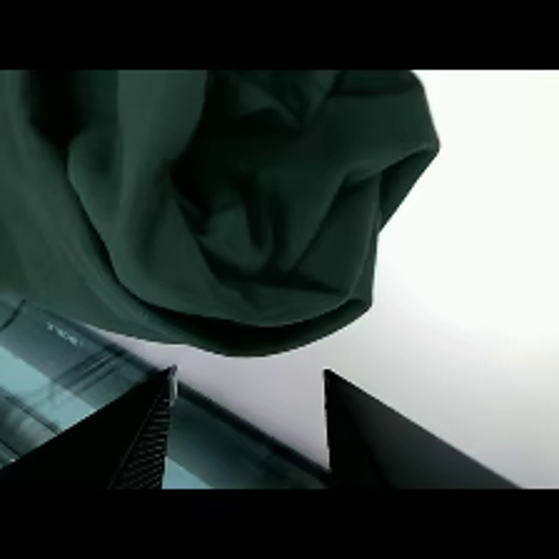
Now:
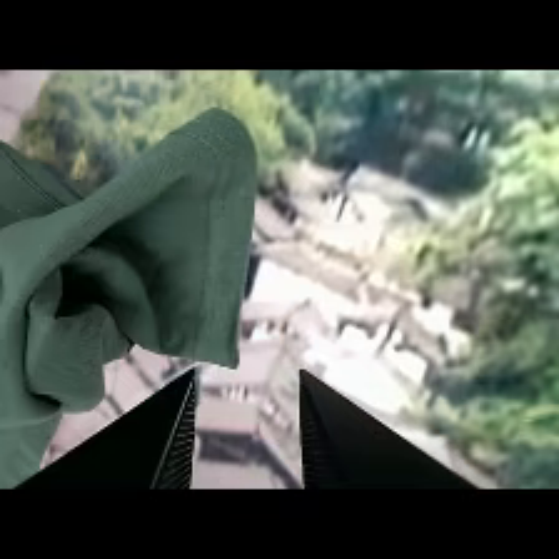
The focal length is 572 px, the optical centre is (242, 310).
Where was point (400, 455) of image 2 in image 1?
on the gripper
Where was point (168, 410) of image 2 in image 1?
on the gripper
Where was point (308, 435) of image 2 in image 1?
on the gripper
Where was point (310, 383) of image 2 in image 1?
on the gripper
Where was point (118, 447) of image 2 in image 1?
on the gripper
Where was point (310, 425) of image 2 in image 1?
on the gripper
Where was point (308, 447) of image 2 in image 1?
on the gripper
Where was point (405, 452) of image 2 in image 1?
on the gripper
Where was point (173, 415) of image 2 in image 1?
on the gripper
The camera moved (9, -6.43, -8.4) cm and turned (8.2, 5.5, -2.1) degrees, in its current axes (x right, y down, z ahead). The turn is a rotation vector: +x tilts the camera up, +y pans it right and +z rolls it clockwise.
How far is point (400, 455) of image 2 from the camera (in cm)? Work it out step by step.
Same point in image 1: it moves with the camera, so can't triangulate
Depth by eye ≈ 13.4 cm
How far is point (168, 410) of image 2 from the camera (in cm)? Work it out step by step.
Same point in image 1: it moves with the camera, so can't triangulate
Depth by eye ≈ 15.9 cm
